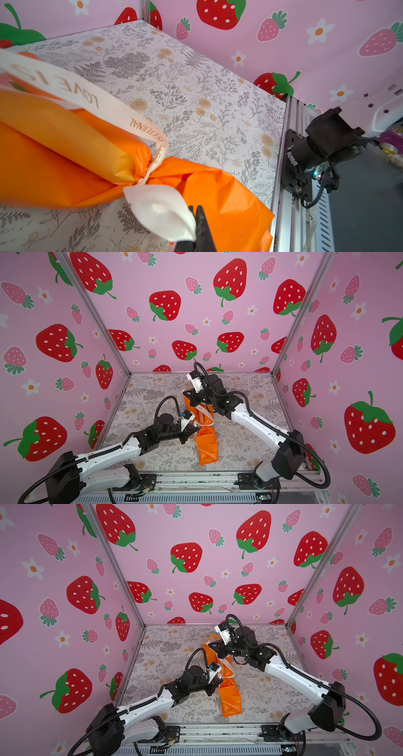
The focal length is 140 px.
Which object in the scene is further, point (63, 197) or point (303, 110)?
point (303, 110)

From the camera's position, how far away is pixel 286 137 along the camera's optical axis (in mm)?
417

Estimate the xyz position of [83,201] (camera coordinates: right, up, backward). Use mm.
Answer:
(-133, -78, -169)

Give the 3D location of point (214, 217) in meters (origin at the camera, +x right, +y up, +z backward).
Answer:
(0.027, -0.106, -0.189)

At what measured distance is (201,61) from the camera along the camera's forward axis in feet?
1.837

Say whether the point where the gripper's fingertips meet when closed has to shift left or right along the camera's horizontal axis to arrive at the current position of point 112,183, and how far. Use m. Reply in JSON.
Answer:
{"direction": "left", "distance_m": 0.121}

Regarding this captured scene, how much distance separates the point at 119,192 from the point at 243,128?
334 millimetres

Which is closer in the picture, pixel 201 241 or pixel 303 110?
pixel 201 241

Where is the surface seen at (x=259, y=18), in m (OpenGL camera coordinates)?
(0.222, 0.364, -0.483)

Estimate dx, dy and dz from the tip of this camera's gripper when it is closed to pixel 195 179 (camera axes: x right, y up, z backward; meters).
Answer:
(0.002, -0.016, -0.119)

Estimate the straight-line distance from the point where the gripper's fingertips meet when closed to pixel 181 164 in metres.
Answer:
0.125

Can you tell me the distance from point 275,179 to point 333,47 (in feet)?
1.443

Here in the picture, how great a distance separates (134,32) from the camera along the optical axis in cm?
54.8

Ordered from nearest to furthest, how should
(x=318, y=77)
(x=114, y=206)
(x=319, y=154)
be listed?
(x=114, y=206) < (x=319, y=154) < (x=318, y=77)

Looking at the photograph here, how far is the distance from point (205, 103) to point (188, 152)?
0.545 feet

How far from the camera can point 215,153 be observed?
1.077 feet

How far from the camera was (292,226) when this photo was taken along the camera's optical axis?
0.280 m

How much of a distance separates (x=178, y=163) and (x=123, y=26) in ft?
1.992

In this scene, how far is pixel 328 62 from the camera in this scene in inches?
18.35

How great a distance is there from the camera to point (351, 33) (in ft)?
1.336

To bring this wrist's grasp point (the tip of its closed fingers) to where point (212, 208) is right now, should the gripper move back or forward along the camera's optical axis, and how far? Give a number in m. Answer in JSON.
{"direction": "forward", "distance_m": 0.102}

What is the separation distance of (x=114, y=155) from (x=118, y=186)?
6.3 centimetres

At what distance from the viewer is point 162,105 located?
0.370 m

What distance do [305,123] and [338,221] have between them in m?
0.284

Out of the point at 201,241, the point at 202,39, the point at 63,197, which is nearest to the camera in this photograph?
the point at 201,241

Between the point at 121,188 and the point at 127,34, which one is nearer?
the point at 121,188

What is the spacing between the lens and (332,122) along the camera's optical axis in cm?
27.3
